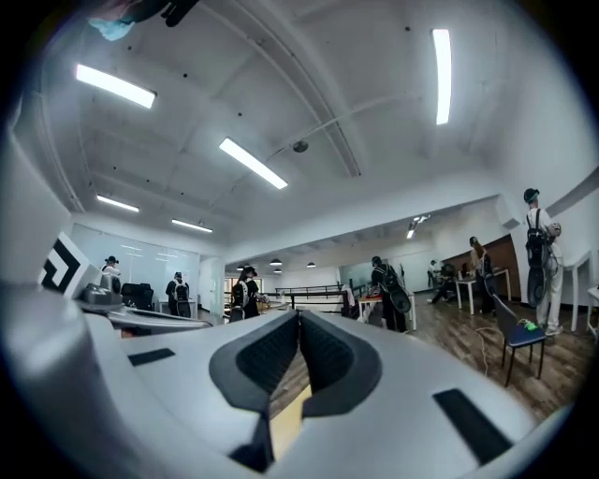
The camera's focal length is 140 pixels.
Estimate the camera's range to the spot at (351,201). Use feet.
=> 9.6 feet.
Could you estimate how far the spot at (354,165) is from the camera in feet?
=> 8.6 feet.
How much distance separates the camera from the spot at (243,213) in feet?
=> 15.8 feet.
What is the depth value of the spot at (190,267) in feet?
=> 13.2 feet.
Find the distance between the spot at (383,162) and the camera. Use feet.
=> 8.6 feet.
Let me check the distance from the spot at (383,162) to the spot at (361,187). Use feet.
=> 2.5 feet.
